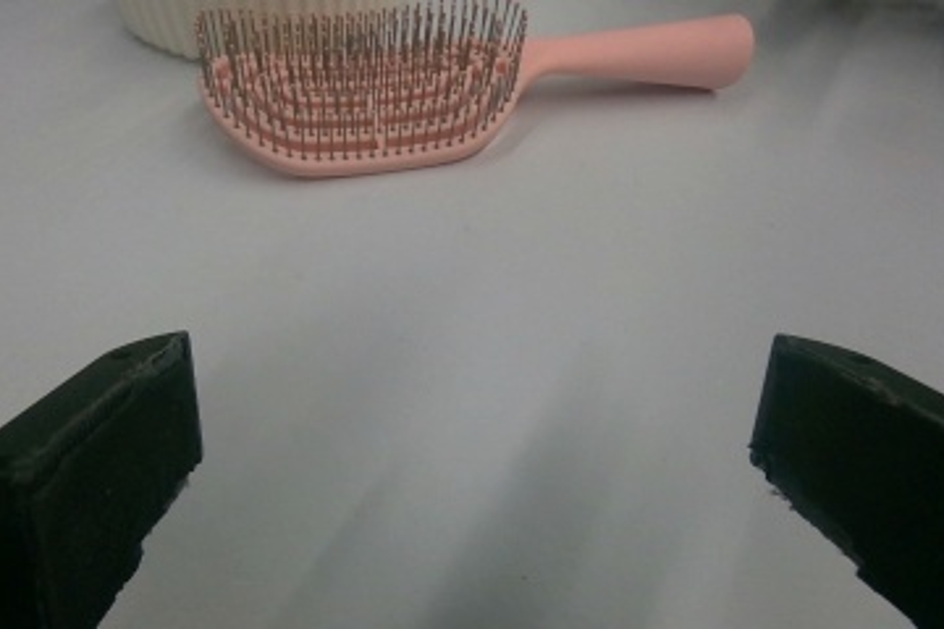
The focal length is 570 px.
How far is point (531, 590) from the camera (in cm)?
13.1
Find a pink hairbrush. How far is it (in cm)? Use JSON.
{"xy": [365, 93], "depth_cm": 21.9}
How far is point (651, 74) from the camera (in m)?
0.239
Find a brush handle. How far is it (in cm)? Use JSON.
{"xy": [693, 53], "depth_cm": 23.5}
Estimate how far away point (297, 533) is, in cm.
13.5
